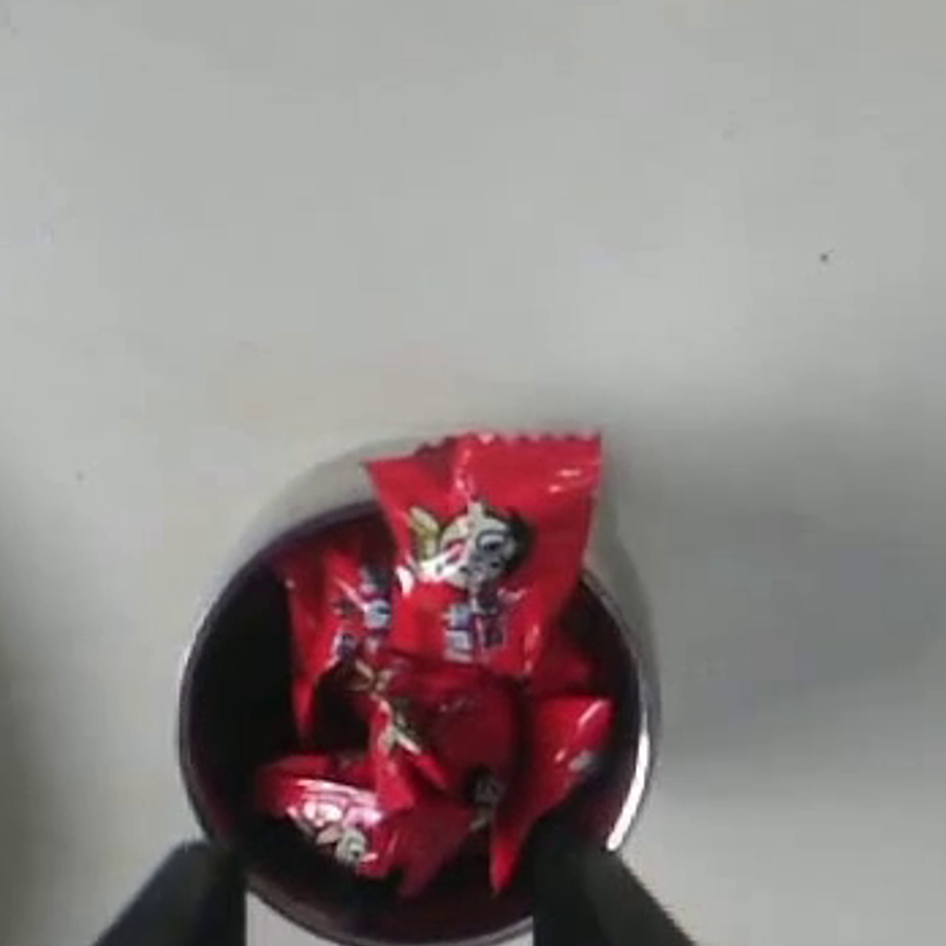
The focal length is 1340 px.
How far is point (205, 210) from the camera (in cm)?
24.8
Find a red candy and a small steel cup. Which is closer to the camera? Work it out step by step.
Red candy: at (490, 515), depth ≈ 16.5 cm
Small steel cup: at (235, 710), depth ≈ 19.4 cm
Depths: 16.5 < 19.4
Closer: red candy
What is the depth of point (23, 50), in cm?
24.6
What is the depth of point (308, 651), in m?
0.194
